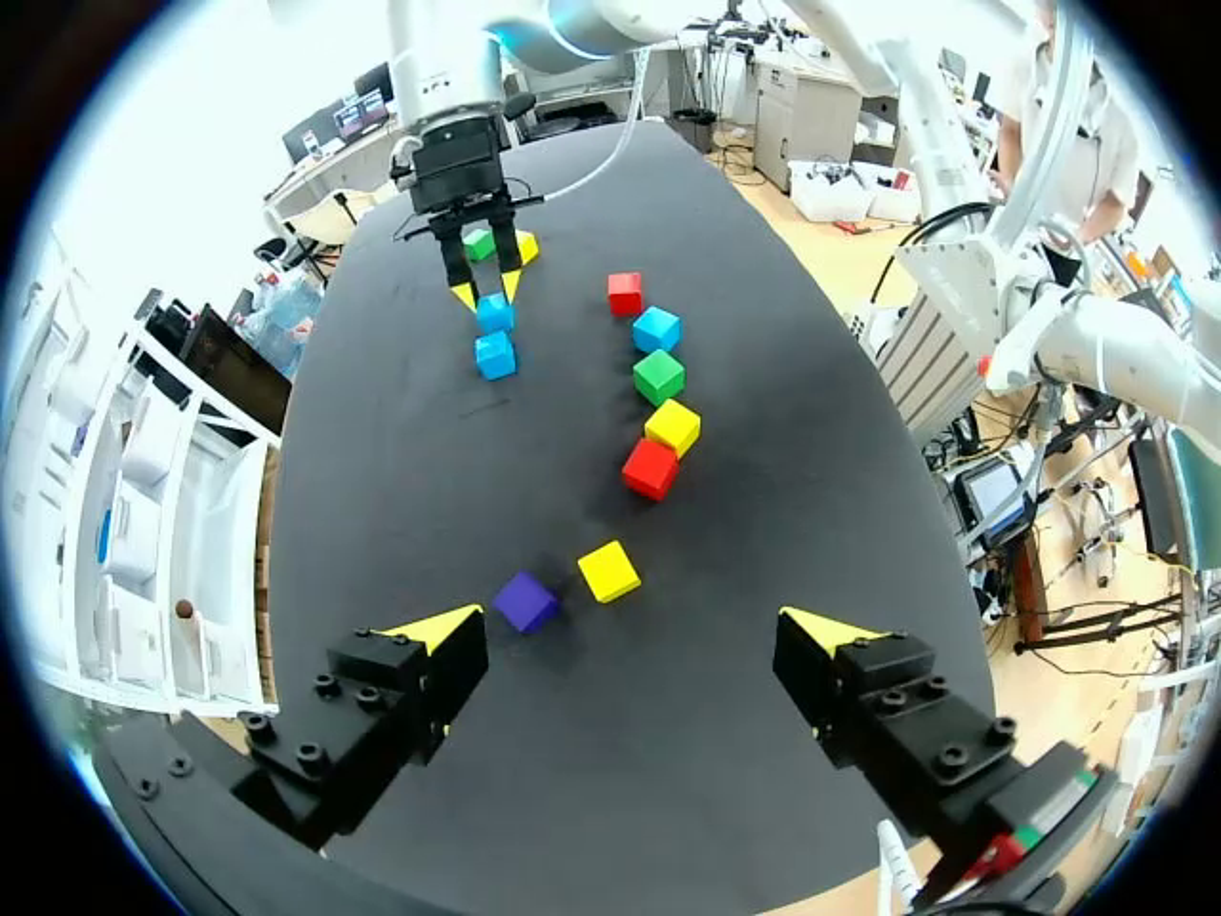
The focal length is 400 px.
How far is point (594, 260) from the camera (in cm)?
42.2
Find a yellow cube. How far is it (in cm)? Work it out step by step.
Pixel: (607, 571)
Edge pixels: (596, 549), (621, 595)
Span in pixels = √((621 − 596)² + (595 − 549)²) = 52 px
True span ≈ 3.5 cm
Distance from the camera = focal length × true span / span in pixels = 400 × 3.5 / 52 = 26.9 cm
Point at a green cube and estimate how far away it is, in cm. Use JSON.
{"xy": [659, 373], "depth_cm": 31.3}
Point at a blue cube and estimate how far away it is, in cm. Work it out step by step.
Pixel: (659, 329)
Edge pixels: (632, 330), (680, 330)
Span in pixels = 680 − 632 = 48 px
True span ≈ 4.2 cm
Distance from the camera = focal length × true span / span in pixels = 400 × 4.2 / 48 = 35.0 cm
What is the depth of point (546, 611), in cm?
26.0
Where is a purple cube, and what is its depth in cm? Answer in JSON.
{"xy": [523, 600], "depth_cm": 25.4}
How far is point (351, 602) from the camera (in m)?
0.290
